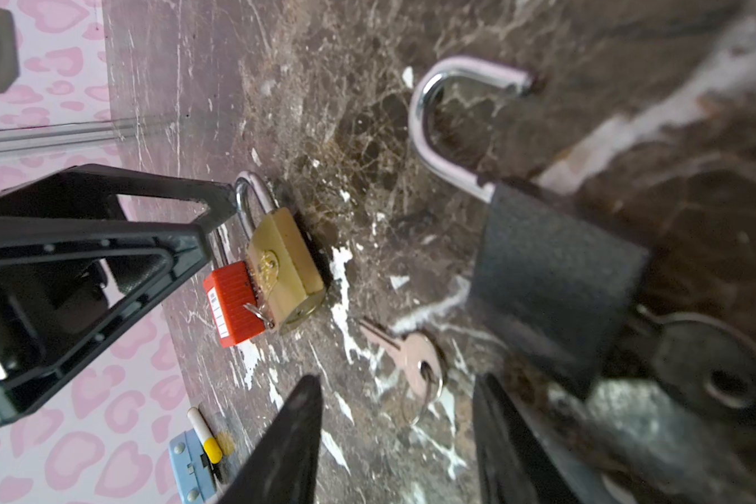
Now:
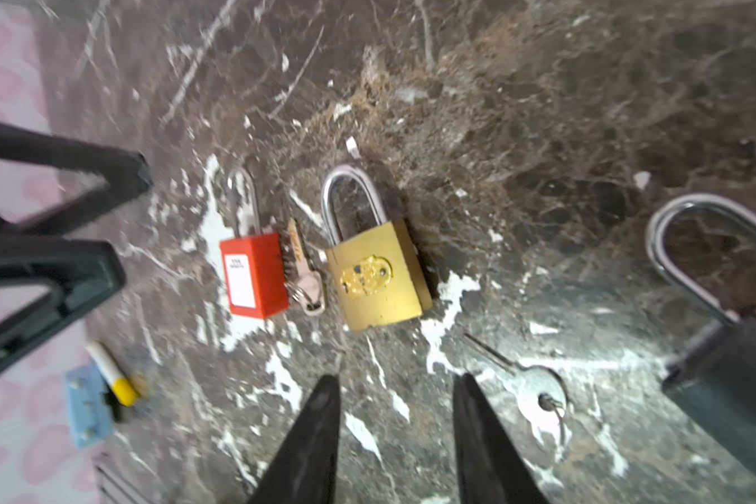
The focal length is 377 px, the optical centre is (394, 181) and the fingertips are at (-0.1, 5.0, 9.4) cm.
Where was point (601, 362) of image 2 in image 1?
[447, 299]
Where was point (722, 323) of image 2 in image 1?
[489, 204]
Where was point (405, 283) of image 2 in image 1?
[289, 269]
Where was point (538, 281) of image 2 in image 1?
[381, 228]
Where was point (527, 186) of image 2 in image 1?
[347, 131]
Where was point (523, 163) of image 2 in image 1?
[338, 109]
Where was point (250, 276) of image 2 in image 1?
[220, 307]
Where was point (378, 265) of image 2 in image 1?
[269, 258]
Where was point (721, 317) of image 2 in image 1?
[483, 196]
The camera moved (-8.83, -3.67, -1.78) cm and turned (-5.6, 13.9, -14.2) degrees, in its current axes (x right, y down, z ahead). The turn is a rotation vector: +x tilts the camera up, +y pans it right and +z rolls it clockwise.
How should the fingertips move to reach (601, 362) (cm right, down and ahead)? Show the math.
Same point in image 1: (447, 299)
Lens distortion: small
Without the rotation = (447, 299) rotated by (5.6, -13.9, 14.2) degrees = (330, 258)
Parallax in x = 330 - 601 = -271 px
Pixels from centre = 330 - 394 = -64 px
Depth = (focal length · move right - pixels from centre · move ahead) / parallax = (377 · (-8.83) - (-64) · (-1.78)) / (-271) = (-3328.91 - 113.92) / (-271) = -3442.83 / (-271) = 12.7 cm
Right of the camera ≈ 7.0 cm
Down from the camera ≈ 5.7 cm
Offset = (right, down, depth) - fingertips = (7.0, 5.7, 12.7) - (-0.1, 5.0, 9.4) = (7.1, 0.7, 3.3) cm
Between the fingers? no
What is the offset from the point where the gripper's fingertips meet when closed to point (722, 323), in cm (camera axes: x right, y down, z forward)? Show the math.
Same point in image 1: (489, 204)
Lens distortion: small
Without the rotation = (489, 204) rotated by (5.6, -13.9, 14.2) degrees = (393, 178)
Parallax in x = 393 - 722 = -329 px
Pixels from centre = 393 - 394 = -1 px
Depth = (focal length · move right - pixels from centre · move ahead) / parallax = (377 · (-8.83) - (-1) · (-1.78)) / (-329) = (-3328.91 - 1.78) / (-329) = -3330.69 / (-329) = 10.1 cm
Right of the camera ≈ 8.8 cm
Down from the camera ≈ 3.6 cm
Offset = (right, down, depth) - fingertips = (8.8, 3.6, 10.1) - (-0.1, 5.0, 9.4) = (8.9, -1.4, 0.7) cm
Between the fingers? no
